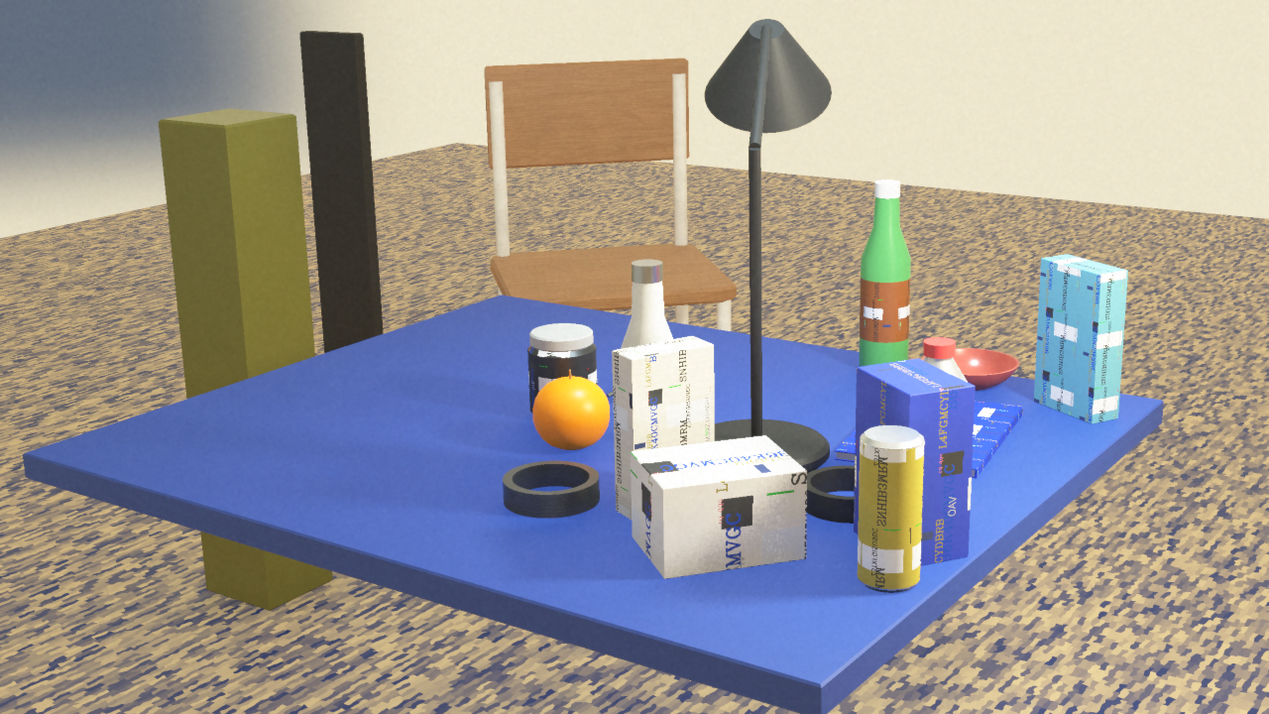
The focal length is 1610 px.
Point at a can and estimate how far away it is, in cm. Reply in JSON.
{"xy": [890, 508], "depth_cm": 133.7}
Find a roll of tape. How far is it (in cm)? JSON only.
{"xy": [551, 500], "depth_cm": 153.4}
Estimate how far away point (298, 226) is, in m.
2.721
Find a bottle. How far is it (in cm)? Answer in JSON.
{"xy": [884, 283], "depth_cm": 193.2}
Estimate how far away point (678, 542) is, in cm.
139.3
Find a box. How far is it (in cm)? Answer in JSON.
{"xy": [1080, 337], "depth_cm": 176.6}
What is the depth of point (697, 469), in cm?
141.8
